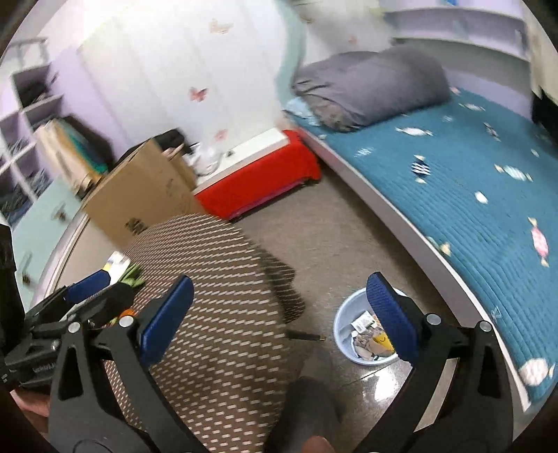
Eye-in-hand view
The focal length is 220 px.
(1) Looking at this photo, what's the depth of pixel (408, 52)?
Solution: About 79.9 centimetres from the camera.
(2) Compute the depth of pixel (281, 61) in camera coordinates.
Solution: The camera is 121.2 centimetres from pixel (281, 61).
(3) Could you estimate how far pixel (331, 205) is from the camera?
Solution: 127.9 centimetres.
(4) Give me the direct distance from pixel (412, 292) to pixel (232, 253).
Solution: Looks like 80.6 centimetres.
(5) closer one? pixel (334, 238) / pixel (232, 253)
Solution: Pixel (232, 253), by the look of it.
